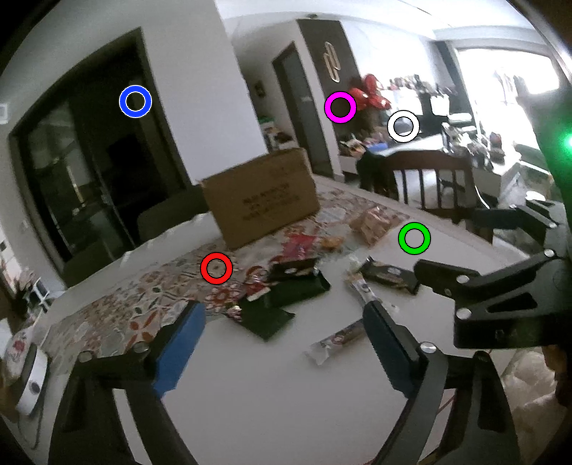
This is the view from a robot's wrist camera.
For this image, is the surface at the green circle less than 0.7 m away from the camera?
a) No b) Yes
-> b) Yes
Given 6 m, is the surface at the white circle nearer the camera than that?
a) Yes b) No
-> a) Yes
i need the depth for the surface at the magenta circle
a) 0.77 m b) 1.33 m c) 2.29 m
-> c) 2.29 m
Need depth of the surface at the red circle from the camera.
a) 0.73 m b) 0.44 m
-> b) 0.44 m
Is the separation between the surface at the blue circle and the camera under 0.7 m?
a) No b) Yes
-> a) No
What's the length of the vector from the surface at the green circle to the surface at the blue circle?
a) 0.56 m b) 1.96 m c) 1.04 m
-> b) 1.96 m
